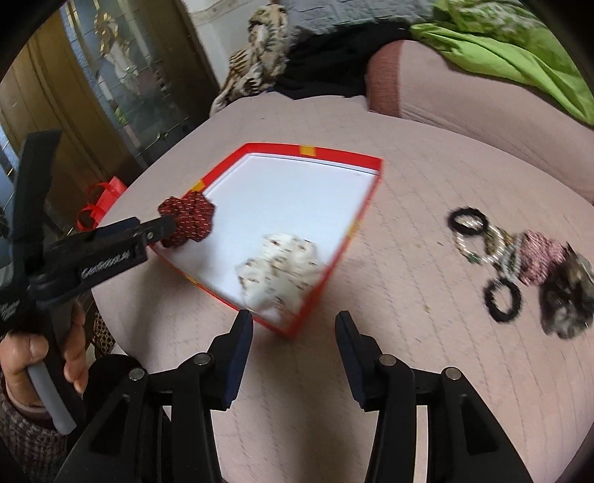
depth of the surface at (x=408, y=197)
=> 27.2 cm
Of the surface at (x=237, y=128) and the surface at (x=443, y=219), which sits deeper in the scene?
=> the surface at (x=237, y=128)
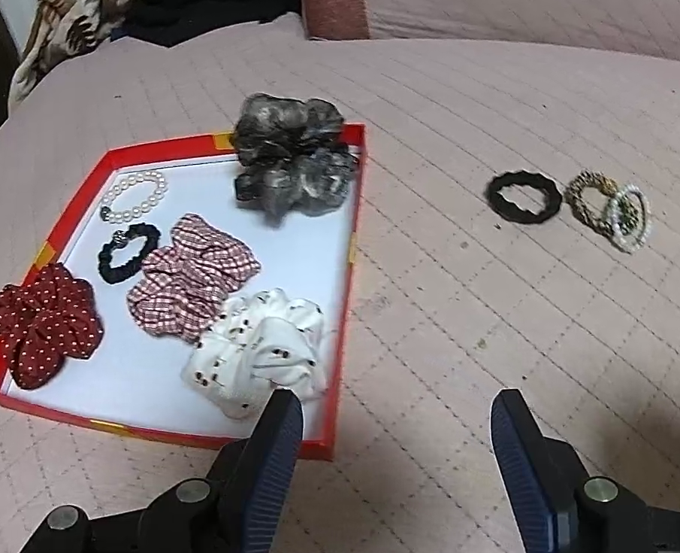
depth of the surface at (x=574, y=536)
=> 6.2 cm
Of the surface at (x=132, y=142) and the surface at (x=87, y=378), which sits deeper in the scene?
=> the surface at (x=132, y=142)
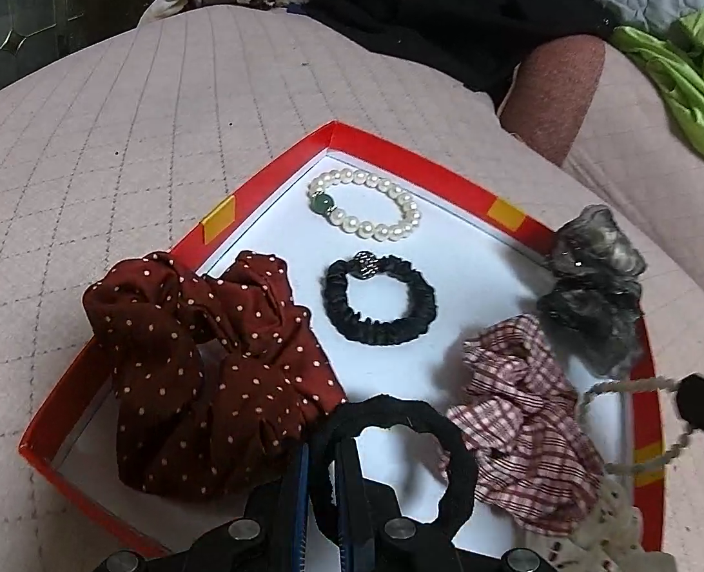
depth of the surface at (x=137, y=240)
=> 18.5 cm
Of the surface at (x=296, y=308) and the surface at (x=119, y=164), which sits deeper in the scene?
=> the surface at (x=119, y=164)
